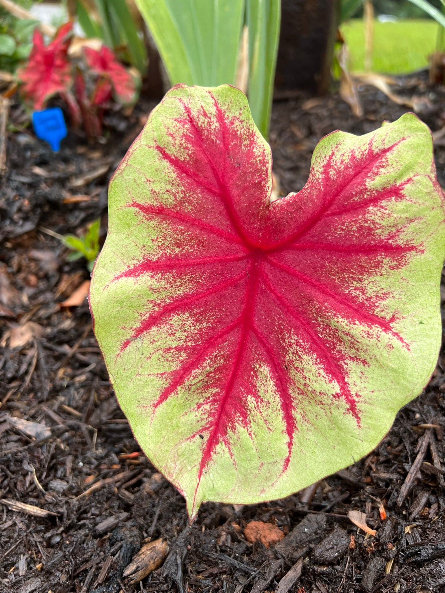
How long is the pink caladium leaf at (48, 69) in reality? Measure in cm.
10.9 cm
What width must the gripper clear to close on the blue plant marker at (50, 126)? Measure in cm.
3.8 cm
Distance, the pink caladium leaf at (48, 69) to the blue plant marker at (50, 126)? Measure in cm.
7.0 cm
